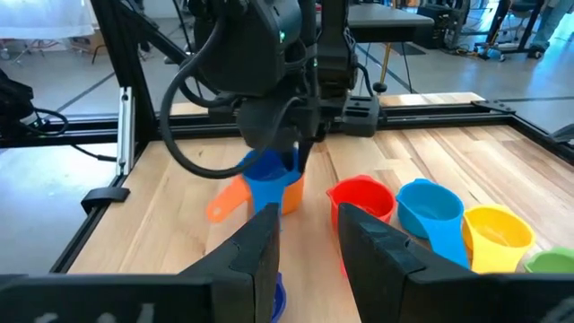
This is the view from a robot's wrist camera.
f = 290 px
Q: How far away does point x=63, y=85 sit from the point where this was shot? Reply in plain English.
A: Looks like 3.097 m.
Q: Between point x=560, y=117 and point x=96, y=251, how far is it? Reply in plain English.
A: Roughly 3.133 m.
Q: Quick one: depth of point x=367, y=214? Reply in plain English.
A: It's about 0.093 m away.
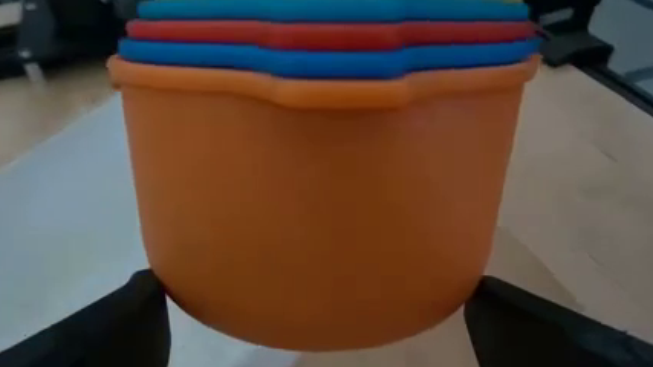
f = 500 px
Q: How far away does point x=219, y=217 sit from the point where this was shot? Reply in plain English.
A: Looks like 0.078 m.
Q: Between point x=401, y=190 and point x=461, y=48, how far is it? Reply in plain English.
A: Roughly 0.022 m.
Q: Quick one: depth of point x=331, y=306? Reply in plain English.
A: It's about 0.082 m away.
